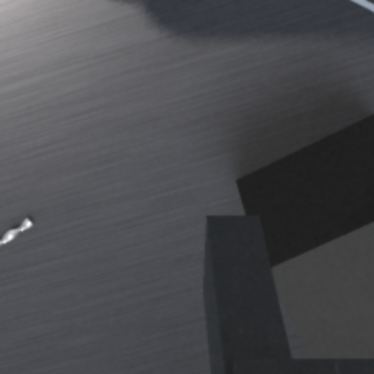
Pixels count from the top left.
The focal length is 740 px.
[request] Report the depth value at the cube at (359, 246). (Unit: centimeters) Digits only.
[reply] 21.1
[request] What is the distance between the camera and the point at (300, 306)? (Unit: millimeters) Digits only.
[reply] 221
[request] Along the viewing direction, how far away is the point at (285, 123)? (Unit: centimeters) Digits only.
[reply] 24.7
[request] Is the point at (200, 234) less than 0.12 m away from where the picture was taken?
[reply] Nope.
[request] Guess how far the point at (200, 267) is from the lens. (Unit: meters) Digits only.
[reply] 0.275
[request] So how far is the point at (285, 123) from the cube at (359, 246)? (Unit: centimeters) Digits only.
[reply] 5.5
